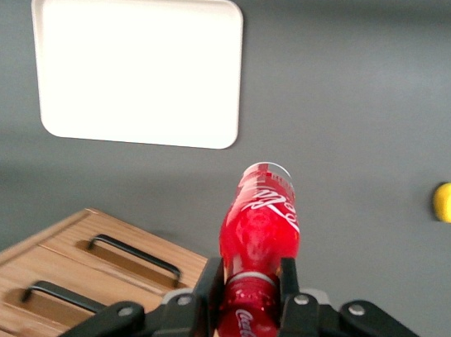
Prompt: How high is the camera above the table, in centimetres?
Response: It's 61.2 cm up.

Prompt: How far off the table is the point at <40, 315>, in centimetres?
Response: It's 27.8 cm up.

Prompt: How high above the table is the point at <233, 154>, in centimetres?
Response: Its height is 0.0 cm.

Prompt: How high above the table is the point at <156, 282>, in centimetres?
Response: It's 14.3 cm up.

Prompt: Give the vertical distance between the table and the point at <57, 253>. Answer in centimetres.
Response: It's 16.7 cm up.

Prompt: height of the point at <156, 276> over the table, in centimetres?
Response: It's 13.3 cm up.

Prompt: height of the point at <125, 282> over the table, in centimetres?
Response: Its height is 16.7 cm.

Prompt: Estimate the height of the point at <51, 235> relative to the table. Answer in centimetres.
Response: It's 13.2 cm up.

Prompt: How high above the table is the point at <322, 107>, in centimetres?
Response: It's 0.0 cm up.

